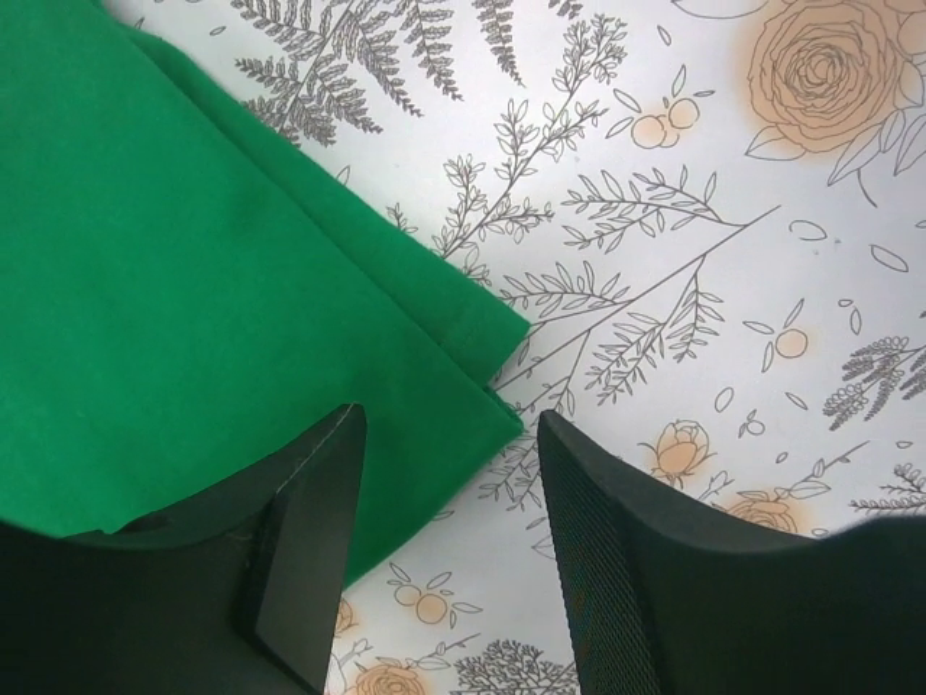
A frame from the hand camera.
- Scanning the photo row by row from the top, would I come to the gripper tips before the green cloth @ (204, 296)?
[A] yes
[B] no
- [B] no
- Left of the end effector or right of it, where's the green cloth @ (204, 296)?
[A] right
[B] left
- [B] left
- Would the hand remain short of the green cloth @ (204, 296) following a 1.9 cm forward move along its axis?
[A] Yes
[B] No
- [A] Yes
